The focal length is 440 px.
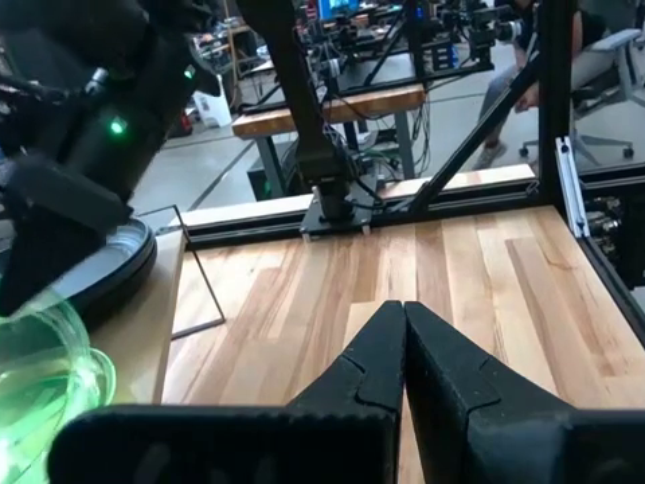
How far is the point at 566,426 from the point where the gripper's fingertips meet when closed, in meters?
0.073

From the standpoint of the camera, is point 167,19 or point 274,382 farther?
point 274,382

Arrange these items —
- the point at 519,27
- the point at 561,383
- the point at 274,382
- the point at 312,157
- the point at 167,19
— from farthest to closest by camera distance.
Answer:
the point at 519,27 → the point at 312,157 → the point at 274,382 → the point at 561,383 → the point at 167,19

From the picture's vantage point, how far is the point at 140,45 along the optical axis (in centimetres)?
29.3

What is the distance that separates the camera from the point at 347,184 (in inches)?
29.71

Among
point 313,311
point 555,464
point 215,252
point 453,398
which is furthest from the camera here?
point 215,252

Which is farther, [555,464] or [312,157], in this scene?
[312,157]

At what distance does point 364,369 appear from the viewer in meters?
0.068

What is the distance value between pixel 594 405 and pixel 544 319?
5.06 inches

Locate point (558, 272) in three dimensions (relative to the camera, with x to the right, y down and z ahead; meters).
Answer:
(0.321, 0.041, 0.560)

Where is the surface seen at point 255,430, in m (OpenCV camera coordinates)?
(-0.005, 0.015, 0.035)

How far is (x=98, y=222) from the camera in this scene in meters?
0.279

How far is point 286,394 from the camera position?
494 millimetres

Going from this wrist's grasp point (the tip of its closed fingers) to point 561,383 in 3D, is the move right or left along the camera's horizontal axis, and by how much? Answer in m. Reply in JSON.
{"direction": "right", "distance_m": 0.217}

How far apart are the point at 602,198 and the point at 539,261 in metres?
0.234

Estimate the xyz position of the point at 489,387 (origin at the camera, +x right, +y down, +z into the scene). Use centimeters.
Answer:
(2.4, 2.1, 6.1)

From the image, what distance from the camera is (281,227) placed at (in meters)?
0.843

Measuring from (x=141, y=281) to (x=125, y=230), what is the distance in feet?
0.312

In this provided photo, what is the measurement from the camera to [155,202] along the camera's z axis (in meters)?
4.137

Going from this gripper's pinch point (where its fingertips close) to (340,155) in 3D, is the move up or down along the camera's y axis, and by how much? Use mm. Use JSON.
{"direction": "up", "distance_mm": 161}

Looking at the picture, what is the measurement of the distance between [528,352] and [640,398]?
0.362 feet

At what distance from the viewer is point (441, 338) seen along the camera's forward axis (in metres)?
0.080

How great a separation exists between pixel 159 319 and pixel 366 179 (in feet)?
1.926

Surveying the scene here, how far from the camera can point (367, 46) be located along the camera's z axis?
2288mm

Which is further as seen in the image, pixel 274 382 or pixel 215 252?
pixel 215 252

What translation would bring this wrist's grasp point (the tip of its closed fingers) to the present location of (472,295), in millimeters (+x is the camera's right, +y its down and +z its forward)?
(179, 51, 456)

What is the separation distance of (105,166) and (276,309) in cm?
38.6
